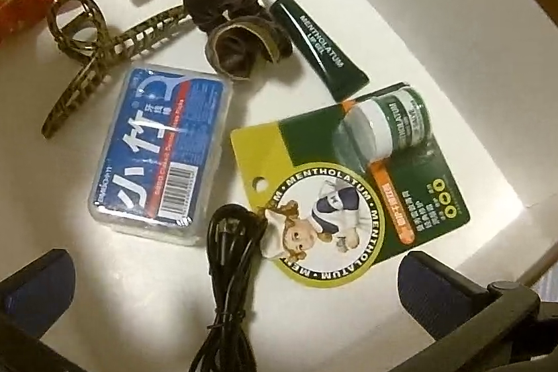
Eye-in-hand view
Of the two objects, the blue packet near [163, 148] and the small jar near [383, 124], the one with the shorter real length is the small jar.
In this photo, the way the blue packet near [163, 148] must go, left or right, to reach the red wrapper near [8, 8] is left.
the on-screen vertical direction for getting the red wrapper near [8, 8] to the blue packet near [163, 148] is down
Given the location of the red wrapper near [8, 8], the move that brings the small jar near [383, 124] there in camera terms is 0.211 m to the left, 0.072 m up and 0.032 m forward.
